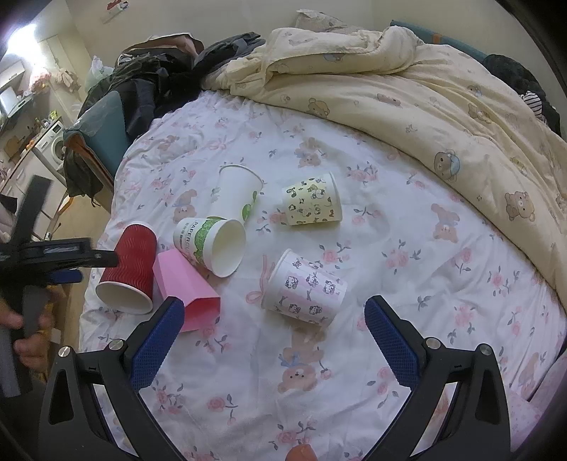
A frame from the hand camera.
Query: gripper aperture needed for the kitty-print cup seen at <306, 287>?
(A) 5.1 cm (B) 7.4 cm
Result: B
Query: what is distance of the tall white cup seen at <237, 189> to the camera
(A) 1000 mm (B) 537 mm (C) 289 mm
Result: C
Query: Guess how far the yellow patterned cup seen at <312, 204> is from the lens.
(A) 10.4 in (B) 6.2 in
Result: A
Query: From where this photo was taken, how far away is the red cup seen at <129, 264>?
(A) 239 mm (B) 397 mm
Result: A
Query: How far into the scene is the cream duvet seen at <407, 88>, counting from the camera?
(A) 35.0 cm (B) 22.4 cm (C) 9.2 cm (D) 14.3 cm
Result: A
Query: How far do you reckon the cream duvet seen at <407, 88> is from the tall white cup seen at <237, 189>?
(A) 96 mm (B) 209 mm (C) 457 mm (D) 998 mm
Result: C
